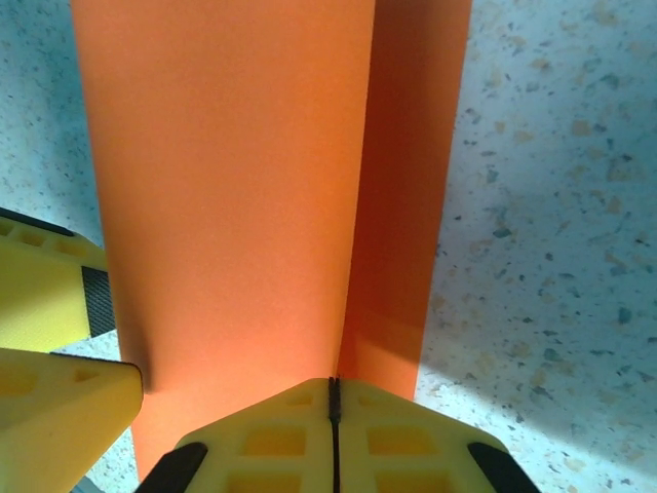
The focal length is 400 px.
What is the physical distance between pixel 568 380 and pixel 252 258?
0.241ft

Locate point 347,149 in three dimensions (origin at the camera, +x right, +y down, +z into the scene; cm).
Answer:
(0.4, -2.2, 8.6)

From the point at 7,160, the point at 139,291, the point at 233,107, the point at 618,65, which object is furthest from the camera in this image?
the point at 7,160

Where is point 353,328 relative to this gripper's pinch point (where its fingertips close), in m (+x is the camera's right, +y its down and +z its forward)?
(0.005, -0.015, 0.011)

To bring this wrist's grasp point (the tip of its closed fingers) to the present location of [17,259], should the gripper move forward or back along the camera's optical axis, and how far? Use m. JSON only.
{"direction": "forward", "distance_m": 0.033}

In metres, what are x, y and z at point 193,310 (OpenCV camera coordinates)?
(-0.035, 0.015, 0.103)

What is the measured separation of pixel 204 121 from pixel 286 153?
20 mm

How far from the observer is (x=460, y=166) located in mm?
83

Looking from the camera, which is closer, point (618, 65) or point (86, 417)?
point (618, 65)

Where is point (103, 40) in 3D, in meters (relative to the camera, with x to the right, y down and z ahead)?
(-0.051, -0.047, 0.089)

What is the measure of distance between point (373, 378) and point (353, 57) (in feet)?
0.254

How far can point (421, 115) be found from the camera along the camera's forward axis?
83 mm

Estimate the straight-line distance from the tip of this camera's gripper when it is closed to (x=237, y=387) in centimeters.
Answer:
3.0

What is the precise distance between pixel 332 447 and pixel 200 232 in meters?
0.058

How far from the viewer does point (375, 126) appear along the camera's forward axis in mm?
87

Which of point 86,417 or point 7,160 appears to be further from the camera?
point 7,160

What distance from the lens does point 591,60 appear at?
0.217ft

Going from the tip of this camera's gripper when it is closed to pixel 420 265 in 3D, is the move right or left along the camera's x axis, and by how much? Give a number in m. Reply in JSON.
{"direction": "right", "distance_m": 0.020}

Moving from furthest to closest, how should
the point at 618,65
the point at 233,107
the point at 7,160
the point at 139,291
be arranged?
the point at 7,160 → the point at 139,291 → the point at 233,107 → the point at 618,65

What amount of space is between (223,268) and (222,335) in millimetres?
19

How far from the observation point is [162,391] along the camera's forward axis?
0.115m

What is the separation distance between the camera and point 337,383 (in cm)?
8.5

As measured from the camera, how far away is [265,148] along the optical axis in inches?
3.38

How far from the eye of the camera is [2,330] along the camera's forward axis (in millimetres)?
132

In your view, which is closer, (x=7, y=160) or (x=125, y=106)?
(x=125, y=106)

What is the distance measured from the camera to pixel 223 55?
82mm
